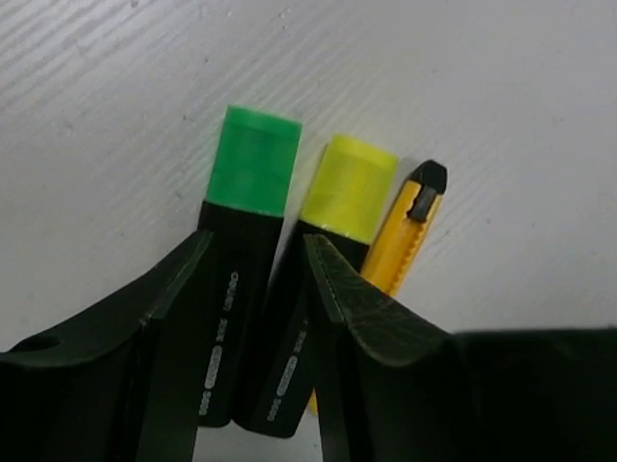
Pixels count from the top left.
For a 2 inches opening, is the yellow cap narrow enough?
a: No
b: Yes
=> b: Yes
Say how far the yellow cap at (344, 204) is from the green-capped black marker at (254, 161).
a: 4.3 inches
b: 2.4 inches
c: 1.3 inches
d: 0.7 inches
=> c: 1.3 inches
